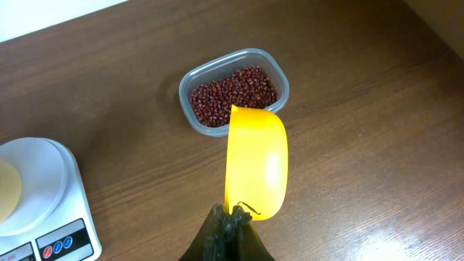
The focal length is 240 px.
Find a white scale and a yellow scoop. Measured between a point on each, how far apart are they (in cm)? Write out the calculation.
White scale: at (47, 230), depth ≈ 33.4 cm
Yellow scoop: at (257, 167), depth ≈ 9.5 cm
Gap in the image plane ≈ 30.1 cm
Depth gap = 33.4 - 9.5 = 23.9 cm
Total distance = √(gap in the image plane² + depth gap²) = √(30.1² + 23.9²) = 38.4 cm
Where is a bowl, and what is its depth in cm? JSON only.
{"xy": [218, 69], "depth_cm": 38.3}
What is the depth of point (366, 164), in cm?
38.6
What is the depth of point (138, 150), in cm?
39.9
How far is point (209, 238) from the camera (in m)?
0.066
